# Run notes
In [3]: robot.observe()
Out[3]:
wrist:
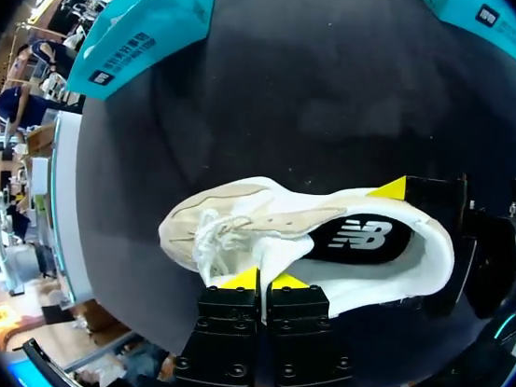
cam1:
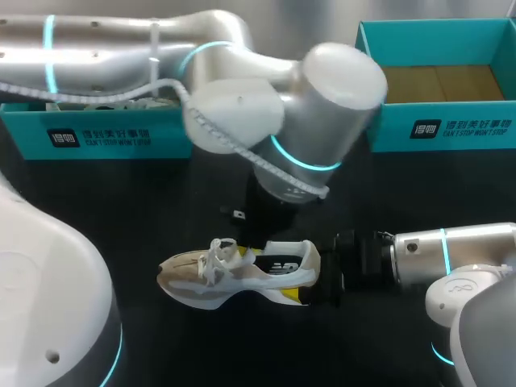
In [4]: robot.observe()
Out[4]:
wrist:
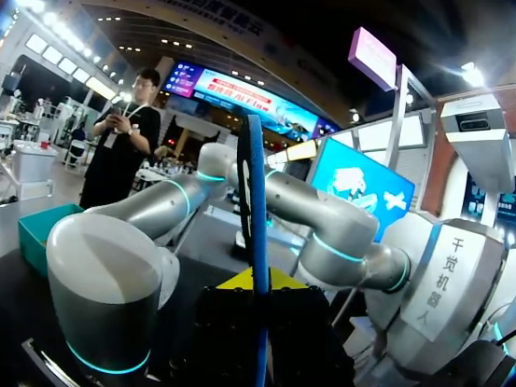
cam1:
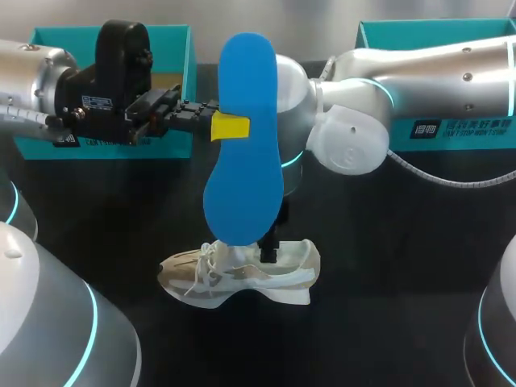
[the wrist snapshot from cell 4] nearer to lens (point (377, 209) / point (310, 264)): point (310, 264)
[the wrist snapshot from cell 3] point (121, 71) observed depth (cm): 28.5
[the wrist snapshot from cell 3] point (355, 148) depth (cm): 19.2
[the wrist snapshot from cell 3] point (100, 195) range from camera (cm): 37.5
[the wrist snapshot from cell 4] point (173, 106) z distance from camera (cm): 640.8
